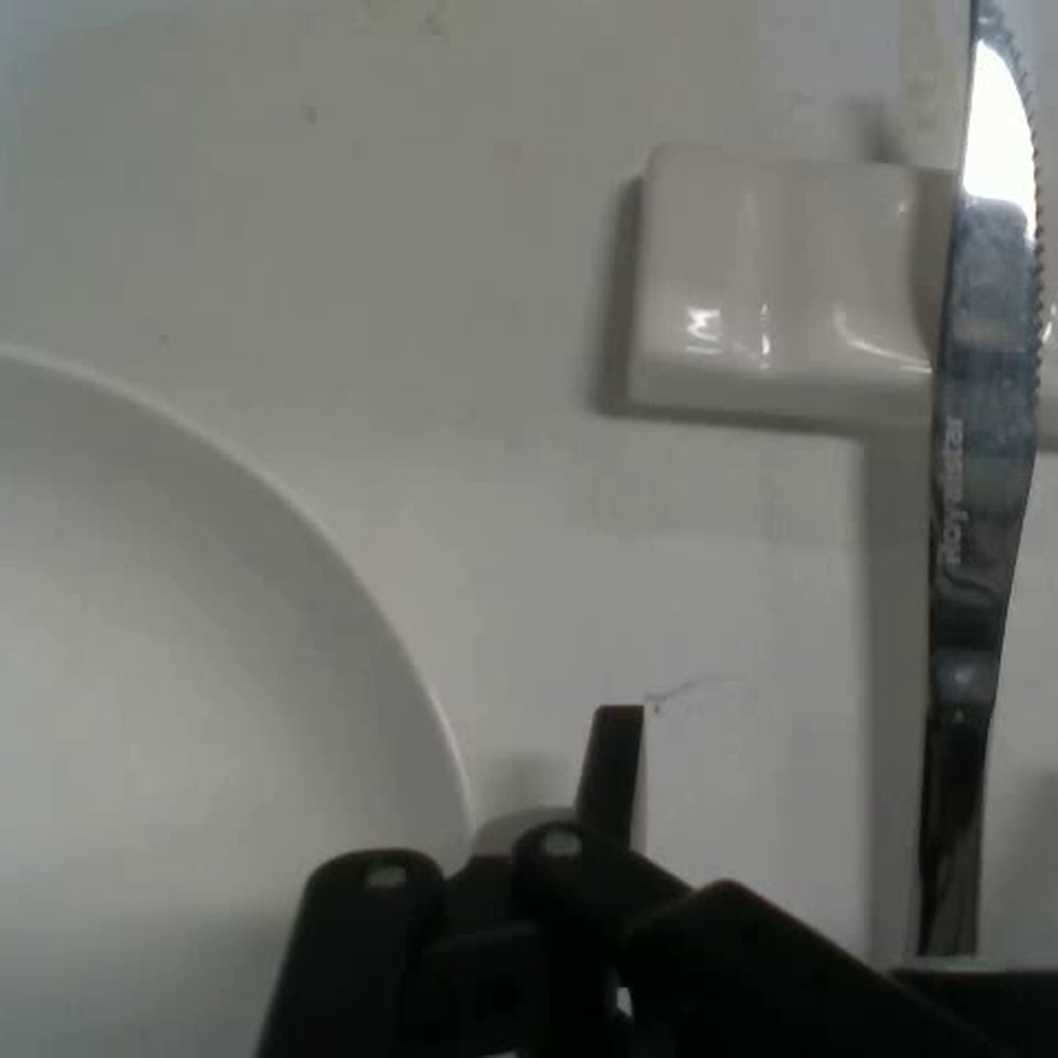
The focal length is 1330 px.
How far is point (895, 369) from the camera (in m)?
0.224
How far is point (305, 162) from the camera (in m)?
0.239
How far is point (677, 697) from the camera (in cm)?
23.0
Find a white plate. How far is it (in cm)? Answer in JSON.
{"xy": [210, 717], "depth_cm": 21.3}
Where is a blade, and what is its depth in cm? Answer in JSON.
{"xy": [988, 351], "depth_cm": 22.5}
